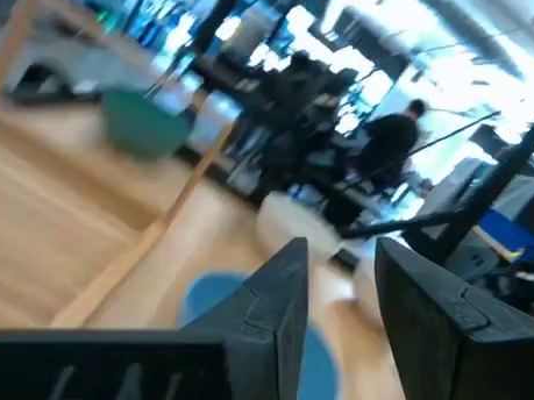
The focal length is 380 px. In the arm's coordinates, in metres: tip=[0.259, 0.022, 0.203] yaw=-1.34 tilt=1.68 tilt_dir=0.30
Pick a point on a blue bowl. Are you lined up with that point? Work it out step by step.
Blue bowl: pixel (216, 284)
Where the gripper would land, going straight down: below the image
Error right in the image ≈ -0.015 m
Error up in the image ≈ 0.216 m
Image right, in the arm's axes = (cos(yaw), sin(yaw)) = (cos(-1.34), sin(-1.34)) = (0.229, -0.973)
Image up, in the arm's axes = (-sin(yaw), cos(yaw)) = (0.973, 0.229)
Move = error right * image right + error up * image up = -0.015 * (0.229, -0.973) + 0.216 * (0.973, 0.229) = (0.207, 0.064) m
Target = tip + move = (0.259, 0.022) + (0.207, 0.064) = (0.466, 0.086) m
Distance to move = sqrt(0.207^2 + 0.064^2) = 0.217 m
Lined up (within 0.02 m)? 0.217 >= 0.02, so no
